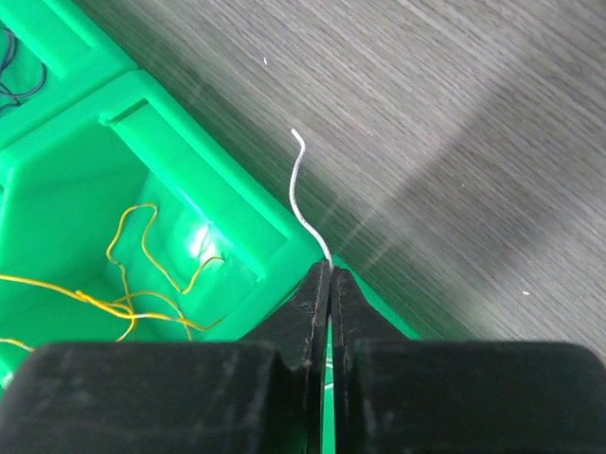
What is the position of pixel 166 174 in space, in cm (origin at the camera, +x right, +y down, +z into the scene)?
(-5.8, -2.2, 18.0)

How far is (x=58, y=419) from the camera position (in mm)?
32

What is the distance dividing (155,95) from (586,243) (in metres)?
0.19

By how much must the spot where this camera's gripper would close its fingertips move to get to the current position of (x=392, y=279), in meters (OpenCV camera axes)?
(0.033, 0.008, 0.046)

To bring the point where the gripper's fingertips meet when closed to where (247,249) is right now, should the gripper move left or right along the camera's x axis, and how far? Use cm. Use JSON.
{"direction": "left", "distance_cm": 3.2}

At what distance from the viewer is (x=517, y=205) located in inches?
6.19

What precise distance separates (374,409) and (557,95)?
150 millimetres

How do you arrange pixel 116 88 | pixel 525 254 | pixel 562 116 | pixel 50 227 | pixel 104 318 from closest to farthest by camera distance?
pixel 562 116 → pixel 525 254 → pixel 116 88 → pixel 50 227 → pixel 104 318

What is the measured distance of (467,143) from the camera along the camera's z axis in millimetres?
159

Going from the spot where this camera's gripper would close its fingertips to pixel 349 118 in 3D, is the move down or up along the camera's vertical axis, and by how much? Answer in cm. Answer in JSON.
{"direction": "up", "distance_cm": 6.5}

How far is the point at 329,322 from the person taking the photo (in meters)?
0.10

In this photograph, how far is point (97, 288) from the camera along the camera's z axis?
29.5 cm

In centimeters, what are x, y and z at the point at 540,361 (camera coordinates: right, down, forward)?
(2.0, 1.1, 3.2)

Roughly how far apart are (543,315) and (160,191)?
20.9 cm

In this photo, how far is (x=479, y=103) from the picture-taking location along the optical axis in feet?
0.50

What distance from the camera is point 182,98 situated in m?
0.22

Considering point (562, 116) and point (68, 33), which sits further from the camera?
point (68, 33)

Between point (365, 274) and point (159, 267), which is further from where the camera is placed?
point (159, 267)

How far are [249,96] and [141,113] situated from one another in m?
0.05

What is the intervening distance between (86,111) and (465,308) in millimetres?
186

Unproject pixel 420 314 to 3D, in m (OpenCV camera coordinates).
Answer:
(0.057, 0.043, 0.194)

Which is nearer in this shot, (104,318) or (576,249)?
(576,249)

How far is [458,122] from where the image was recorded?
0.518 feet

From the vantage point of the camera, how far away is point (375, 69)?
167 mm

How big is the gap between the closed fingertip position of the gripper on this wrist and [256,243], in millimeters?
38

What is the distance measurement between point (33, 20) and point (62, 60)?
0.081 feet

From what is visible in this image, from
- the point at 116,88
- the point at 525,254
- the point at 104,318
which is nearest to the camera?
the point at 525,254
